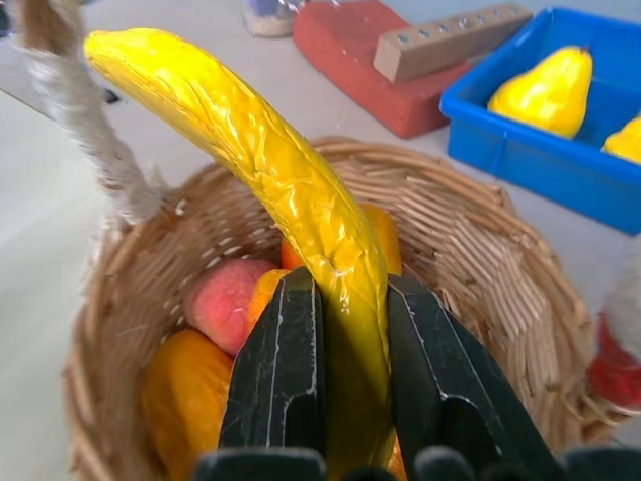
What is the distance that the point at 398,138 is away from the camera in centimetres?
38.9

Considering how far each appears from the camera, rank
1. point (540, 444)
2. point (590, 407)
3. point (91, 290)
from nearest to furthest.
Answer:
point (540, 444), point (590, 407), point (91, 290)

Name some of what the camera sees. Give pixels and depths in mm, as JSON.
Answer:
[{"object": "wooden block", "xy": [452, 38], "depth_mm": 394}, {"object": "banana", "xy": [291, 190], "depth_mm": 88}]

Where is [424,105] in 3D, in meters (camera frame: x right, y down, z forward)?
(0.097, -0.126, 0.373)

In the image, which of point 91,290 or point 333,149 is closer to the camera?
point 91,290

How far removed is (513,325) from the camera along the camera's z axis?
0.19 m

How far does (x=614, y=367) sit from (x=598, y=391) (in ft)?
0.05

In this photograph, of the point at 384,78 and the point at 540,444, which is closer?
the point at 540,444

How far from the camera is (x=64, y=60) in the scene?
11.9 centimetres

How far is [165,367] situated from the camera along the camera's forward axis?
0.593ft

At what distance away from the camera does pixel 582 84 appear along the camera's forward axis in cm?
32.1

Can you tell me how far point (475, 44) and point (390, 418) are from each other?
1.459 feet

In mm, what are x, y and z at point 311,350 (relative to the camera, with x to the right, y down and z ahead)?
(-1, 18, 64)

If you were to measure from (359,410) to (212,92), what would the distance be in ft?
0.26

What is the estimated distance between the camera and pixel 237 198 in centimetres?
22.2

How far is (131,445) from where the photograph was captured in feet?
0.48

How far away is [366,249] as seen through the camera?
0.08 metres
